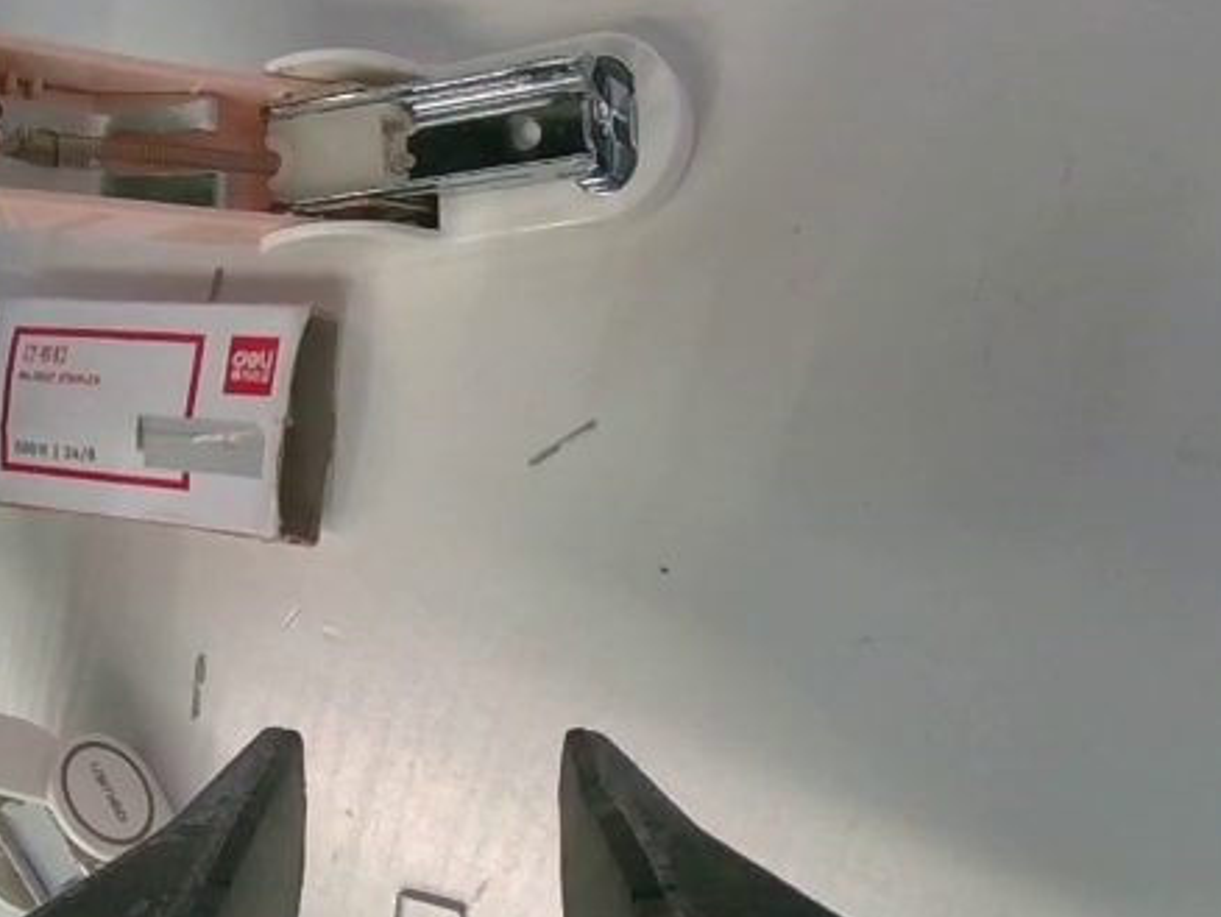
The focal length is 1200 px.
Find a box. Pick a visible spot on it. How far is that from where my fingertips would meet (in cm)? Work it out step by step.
Where the fingertips would meet: at (430, 752), depth: about 14.9 cm
Box: at (160, 402), depth: about 20.5 cm
Forward = object depth - fingertip depth = 20.5 - 14.9 = 5.6 cm
Right of the fingertips: about -4.7 cm
Down from the fingertips: about -5.3 cm
Straight-line distance = sqrt(forward^2 + right^2 + down^2) = sqrt(5.6^2 + (-4.7)^2 + (-5.3)^2) = 9.0 cm
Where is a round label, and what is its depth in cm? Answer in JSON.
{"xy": [101, 779], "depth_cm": 22.1}
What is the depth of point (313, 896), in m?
0.22
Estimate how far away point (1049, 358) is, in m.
0.16
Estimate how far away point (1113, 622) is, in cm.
15.8
